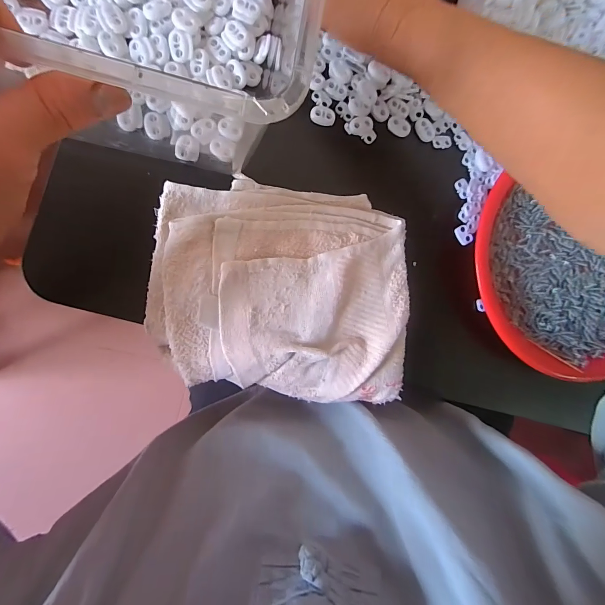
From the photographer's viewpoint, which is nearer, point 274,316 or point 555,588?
point 555,588

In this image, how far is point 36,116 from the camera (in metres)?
0.12

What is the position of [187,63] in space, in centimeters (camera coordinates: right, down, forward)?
(-9.3, -19.3, 24.9)

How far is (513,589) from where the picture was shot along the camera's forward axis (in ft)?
0.54

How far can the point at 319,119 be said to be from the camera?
0.942 feet

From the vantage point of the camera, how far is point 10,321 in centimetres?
88.9

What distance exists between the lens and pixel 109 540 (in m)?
0.21

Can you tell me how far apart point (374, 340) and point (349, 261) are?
7.1 centimetres

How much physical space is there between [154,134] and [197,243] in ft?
0.32

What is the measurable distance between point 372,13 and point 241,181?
14.7 cm

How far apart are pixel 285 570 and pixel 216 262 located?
0.21 metres

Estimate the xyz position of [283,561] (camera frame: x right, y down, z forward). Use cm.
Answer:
(-1.3, 16.1, 21.2)

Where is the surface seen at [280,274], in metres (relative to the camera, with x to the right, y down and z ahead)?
(-0.019, -0.023, 0.268)

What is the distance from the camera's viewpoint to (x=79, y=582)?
18.0 cm

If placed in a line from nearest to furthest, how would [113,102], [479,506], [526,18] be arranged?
[113,102] < [479,506] < [526,18]

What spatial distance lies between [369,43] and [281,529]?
1.133 ft

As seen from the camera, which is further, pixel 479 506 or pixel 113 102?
pixel 479 506

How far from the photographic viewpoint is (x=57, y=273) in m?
0.26

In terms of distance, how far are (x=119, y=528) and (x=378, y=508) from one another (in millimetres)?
171

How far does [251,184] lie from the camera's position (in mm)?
272

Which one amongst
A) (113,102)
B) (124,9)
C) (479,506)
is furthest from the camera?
(124,9)

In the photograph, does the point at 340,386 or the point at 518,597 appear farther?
the point at 340,386

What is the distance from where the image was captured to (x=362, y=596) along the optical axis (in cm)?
19.2
